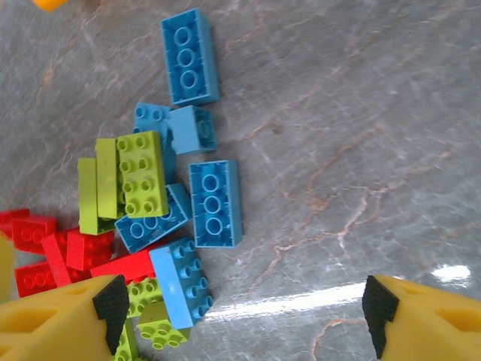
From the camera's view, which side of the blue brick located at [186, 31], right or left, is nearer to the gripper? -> right
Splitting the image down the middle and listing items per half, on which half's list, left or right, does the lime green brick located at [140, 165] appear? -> left
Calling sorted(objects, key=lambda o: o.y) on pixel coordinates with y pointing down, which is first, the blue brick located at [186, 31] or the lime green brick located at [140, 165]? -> the blue brick
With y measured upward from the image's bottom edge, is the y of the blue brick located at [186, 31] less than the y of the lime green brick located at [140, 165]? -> no
